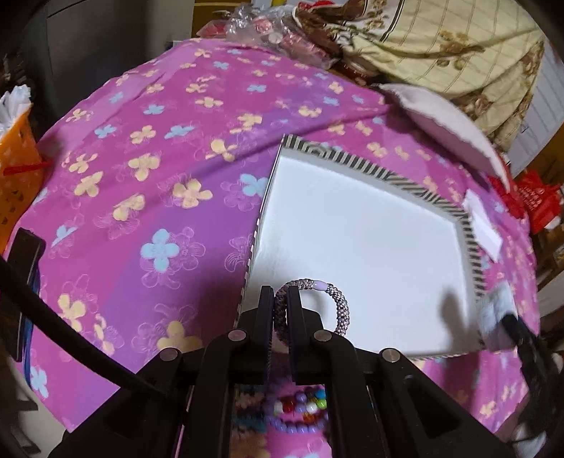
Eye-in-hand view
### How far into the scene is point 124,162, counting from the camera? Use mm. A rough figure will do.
203 mm from the camera.

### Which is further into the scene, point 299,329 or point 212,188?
That would be point 212,188.

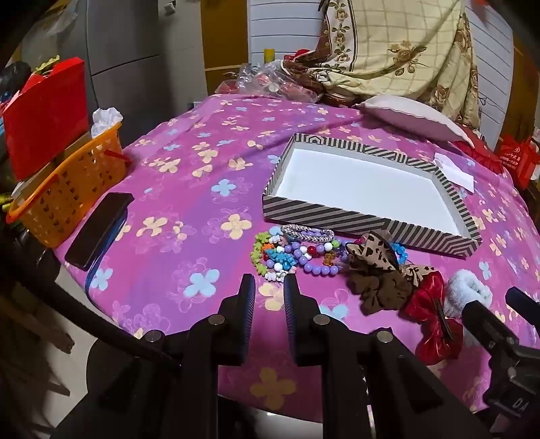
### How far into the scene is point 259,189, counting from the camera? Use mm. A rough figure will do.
321 mm from the camera.

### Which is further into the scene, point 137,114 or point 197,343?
That would be point 137,114.

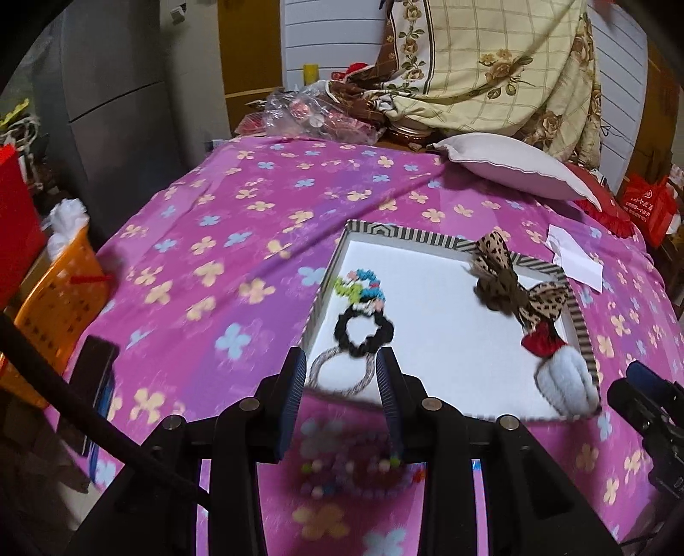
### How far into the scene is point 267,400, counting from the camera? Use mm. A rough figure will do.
80 mm from the camera.

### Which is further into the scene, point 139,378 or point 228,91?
That would be point 228,91.

